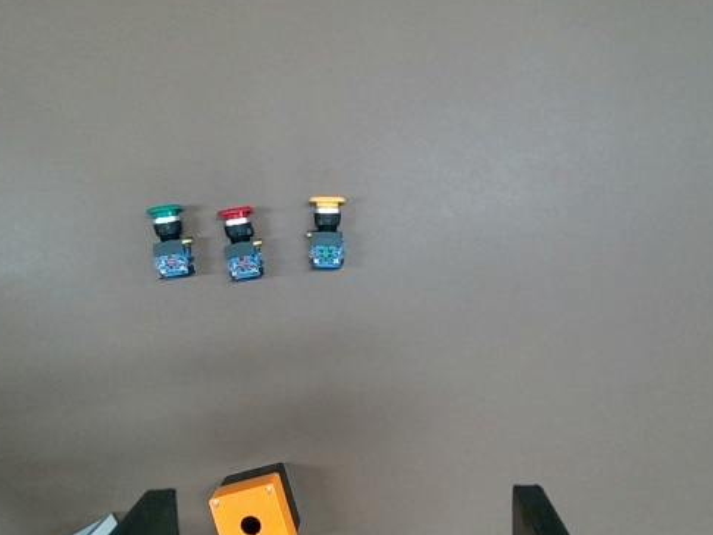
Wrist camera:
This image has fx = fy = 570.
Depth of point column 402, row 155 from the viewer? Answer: It's about 0.636m away.
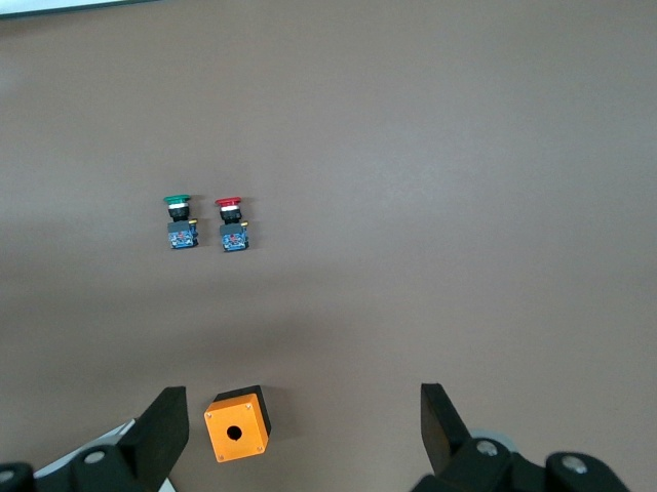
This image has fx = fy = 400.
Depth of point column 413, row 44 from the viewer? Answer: It's about 0.582m away.
